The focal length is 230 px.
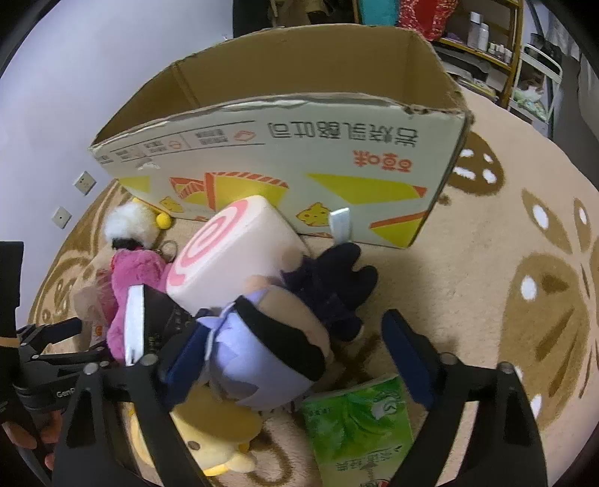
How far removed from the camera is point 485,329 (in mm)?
113

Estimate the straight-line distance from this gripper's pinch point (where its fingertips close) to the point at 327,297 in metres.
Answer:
0.03

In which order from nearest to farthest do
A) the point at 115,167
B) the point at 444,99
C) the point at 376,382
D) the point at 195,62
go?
the point at 444,99, the point at 376,382, the point at 115,167, the point at 195,62

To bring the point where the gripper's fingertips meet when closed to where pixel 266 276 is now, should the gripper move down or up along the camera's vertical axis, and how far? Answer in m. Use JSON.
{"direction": "up", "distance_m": 0.023}

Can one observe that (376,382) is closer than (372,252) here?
Yes

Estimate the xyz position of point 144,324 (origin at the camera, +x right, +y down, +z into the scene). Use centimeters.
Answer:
(-7.7, 3.8, 9.2)

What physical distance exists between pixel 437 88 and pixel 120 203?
371mm

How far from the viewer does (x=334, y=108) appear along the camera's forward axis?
0.07m

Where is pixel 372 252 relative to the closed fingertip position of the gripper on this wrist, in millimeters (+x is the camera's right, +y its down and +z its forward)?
(50, -34, 26)

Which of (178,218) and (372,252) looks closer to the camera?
(372,252)

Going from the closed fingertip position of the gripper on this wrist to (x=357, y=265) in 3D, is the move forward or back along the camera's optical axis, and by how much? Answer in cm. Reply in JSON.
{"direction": "forward", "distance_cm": 2.4}

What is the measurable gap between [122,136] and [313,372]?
16.2 cm

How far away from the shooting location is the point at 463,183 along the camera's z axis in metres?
0.16

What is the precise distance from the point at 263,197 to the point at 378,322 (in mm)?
102

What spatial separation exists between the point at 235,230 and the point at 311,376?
0.08 m

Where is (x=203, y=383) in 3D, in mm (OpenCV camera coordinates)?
(-47, 67, 93)

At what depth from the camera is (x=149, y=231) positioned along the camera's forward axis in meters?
0.18

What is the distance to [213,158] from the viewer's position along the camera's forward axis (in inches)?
4.02

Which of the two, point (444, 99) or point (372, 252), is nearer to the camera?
point (444, 99)

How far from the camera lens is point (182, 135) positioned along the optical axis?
0.09 meters

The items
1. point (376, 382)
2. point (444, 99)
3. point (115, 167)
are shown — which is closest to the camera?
point (444, 99)

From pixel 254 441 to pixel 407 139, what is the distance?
184 millimetres

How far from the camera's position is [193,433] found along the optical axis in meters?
0.07

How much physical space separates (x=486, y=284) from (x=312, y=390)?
0.14m

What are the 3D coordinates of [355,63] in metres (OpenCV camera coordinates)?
(0.049, -0.160, 0.147)

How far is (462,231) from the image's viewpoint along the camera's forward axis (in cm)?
14.6

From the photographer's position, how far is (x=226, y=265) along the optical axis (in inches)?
4.45
